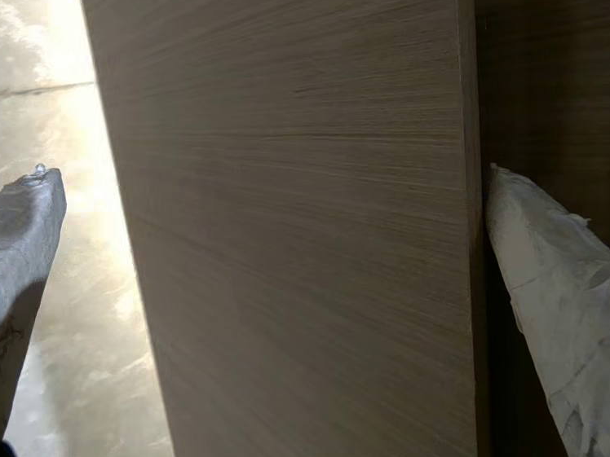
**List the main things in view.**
Wood-grain panel, two wrapped gripper fingers, shiny pale floor

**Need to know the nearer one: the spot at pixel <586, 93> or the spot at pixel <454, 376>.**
spot at pixel <586, 93>

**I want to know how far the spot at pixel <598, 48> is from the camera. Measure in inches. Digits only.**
4.3

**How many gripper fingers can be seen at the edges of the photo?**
There are two gripper fingers.

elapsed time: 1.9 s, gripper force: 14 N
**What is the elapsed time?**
1.9 s

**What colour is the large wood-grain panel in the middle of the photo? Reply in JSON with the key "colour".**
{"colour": "brown"}

